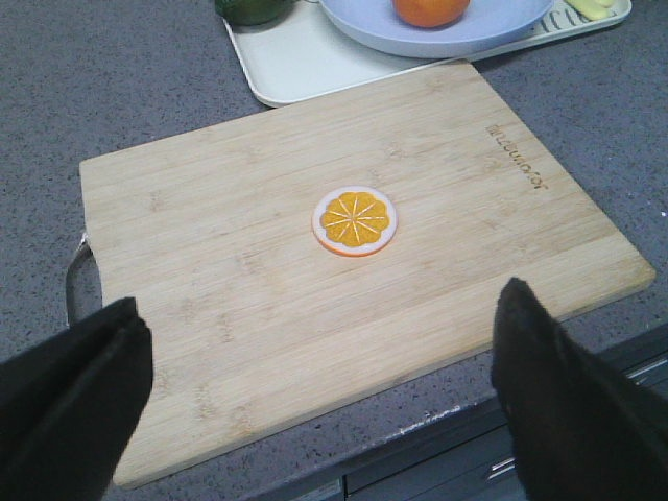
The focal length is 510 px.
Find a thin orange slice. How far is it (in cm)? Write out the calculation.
Position in the image: (353, 221)
Endpoints: (312, 221), (396, 221)
Size in the image = 396 - 312 = 84 px
True size ≈ 5.6 cm
Depth = focal length × true size / size in the image = 510 × 5.6 / 84 = 34.0 cm
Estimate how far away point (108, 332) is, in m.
0.087
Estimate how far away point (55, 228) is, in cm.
37.2
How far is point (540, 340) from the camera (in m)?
0.088
